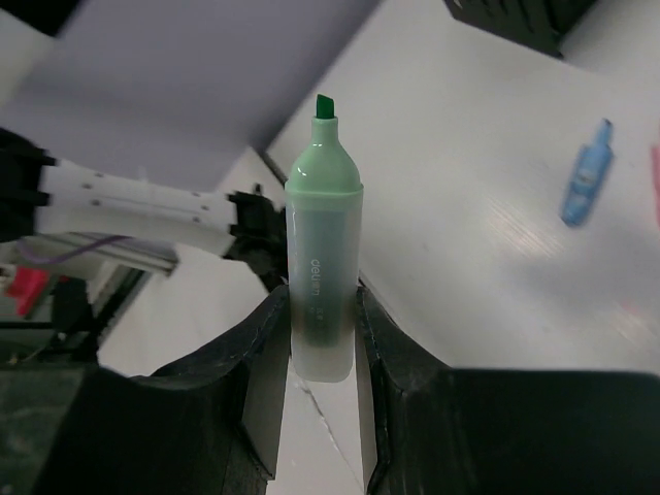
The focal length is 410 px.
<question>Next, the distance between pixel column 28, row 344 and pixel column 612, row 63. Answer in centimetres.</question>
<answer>283.3 cm</answer>
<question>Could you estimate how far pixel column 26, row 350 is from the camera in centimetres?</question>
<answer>222.6 cm</answer>
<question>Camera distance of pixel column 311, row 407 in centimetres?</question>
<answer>52.7 cm</answer>
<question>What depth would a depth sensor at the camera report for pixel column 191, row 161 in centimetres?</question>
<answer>74.8 cm</answer>
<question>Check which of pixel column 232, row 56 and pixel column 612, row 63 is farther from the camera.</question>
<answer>pixel column 232, row 56</answer>
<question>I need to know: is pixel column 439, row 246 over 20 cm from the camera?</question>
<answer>yep</answer>
